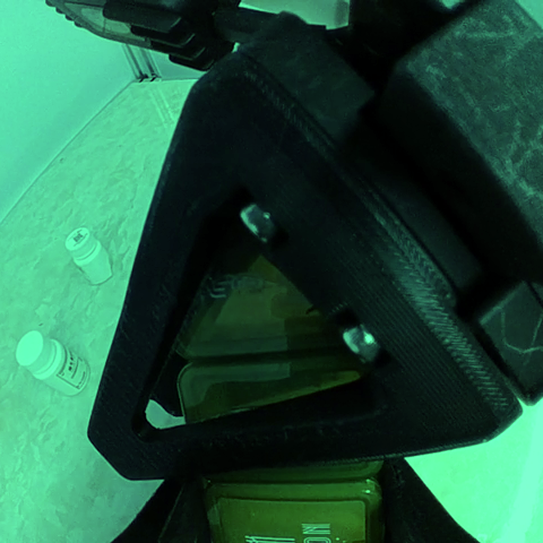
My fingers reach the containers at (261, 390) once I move 0.6 cm to the left, 3.3 cm up and 0.5 cm back.
